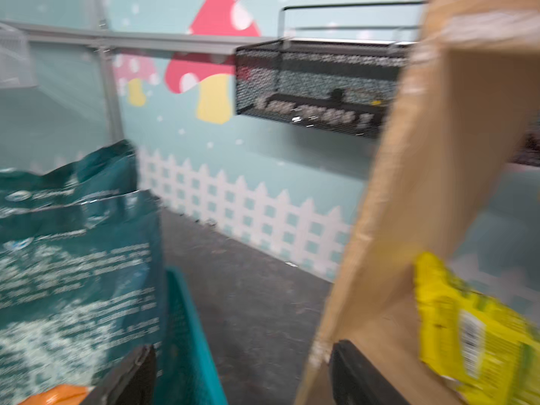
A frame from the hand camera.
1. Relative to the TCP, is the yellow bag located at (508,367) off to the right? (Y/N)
Y.
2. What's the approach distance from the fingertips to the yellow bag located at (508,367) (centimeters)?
4 centimeters along the approach axis.
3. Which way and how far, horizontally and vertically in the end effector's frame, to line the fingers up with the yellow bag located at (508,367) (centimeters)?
Shift 16 centimeters to the right and 6 centimeters down.
